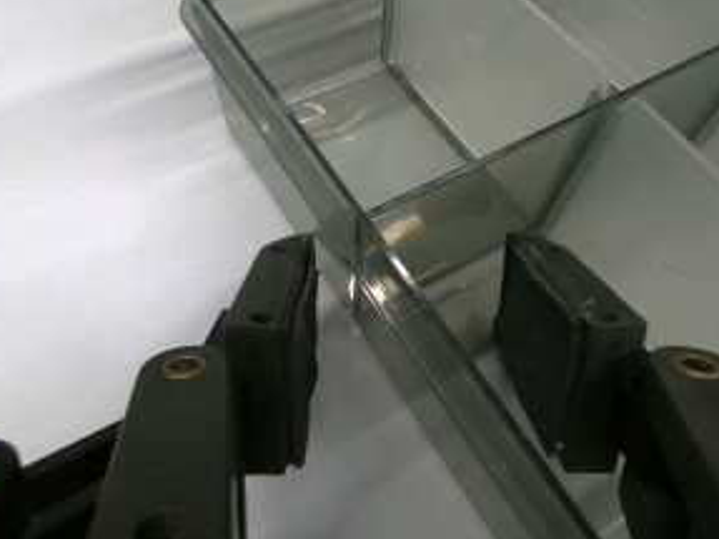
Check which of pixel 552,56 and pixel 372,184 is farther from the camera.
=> pixel 372,184
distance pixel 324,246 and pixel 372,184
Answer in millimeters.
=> 29
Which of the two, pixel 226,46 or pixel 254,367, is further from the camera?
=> pixel 226,46
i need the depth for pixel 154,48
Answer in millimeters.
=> 151
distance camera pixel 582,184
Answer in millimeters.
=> 102
